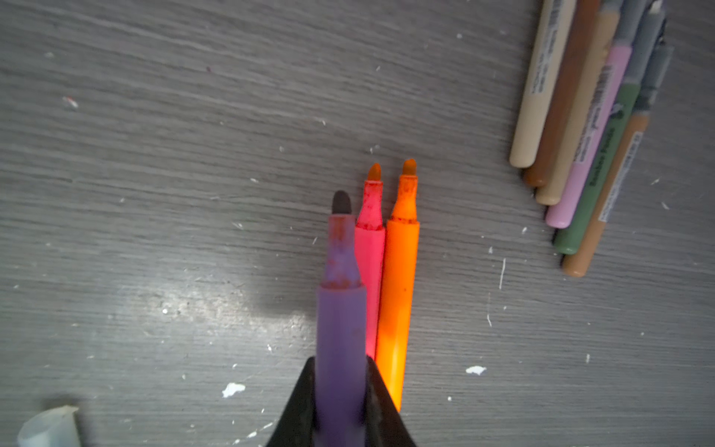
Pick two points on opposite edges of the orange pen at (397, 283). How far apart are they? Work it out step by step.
Real size ≈ 1.4 cm
Endpoints: (382, 283), (413, 285)
Size in the image = √((413 - 382)² + (285 - 283)²) = 31 px
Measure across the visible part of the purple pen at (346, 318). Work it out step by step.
Real size ≈ 1.4 cm
Endpoints: (317, 318), (366, 319)
Size in the image = √((366 - 317)² + (319 - 318)²) = 49 px
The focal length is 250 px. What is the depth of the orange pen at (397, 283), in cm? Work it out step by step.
Distance from the camera = focal length × real size / size in the image = 250 × 1.4 / 31 = 11.3 cm
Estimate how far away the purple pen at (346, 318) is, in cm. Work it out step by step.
Distance from the camera = focal length × real size / size in the image = 250 × 1.4 / 49 = 7.1 cm
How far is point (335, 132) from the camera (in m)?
0.11
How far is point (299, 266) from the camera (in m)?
0.12
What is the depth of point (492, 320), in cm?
14.1
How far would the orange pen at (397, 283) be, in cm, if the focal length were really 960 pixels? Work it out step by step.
Distance from the camera = focal length × real size / size in the image = 960 × 1.4 / 31 = 43.4 cm
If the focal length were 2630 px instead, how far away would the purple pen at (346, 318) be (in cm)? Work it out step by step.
Distance from the camera = focal length × real size / size in the image = 2630 × 1.4 / 49 = 75.1 cm
